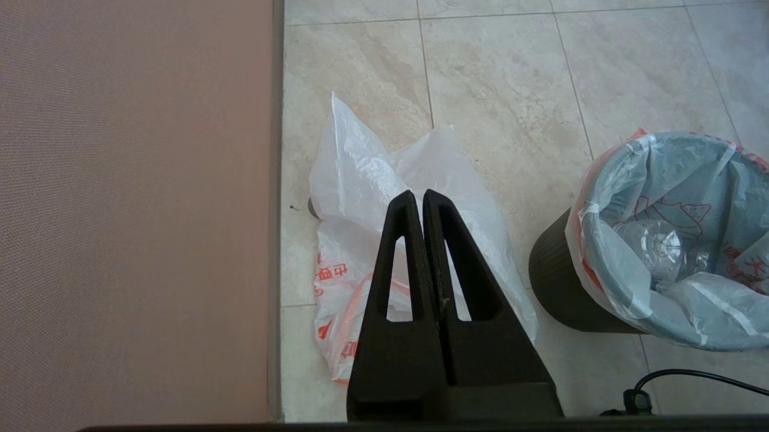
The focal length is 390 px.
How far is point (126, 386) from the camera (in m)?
0.279
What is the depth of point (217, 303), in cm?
42.2
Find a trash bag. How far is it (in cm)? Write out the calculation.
Position in the image: (679, 179)
Edges: (667, 132), (667, 339)
Apparent size = 339 − 132 = 207 px
Physical size ≈ 23.4 cm
Distance from the camera = focal length × physical size / apparent size = 390 × 23.4 / 207 = 44.1 cm
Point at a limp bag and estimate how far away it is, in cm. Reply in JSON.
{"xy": [361, 176], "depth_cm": 55.8}
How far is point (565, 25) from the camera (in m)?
0.877
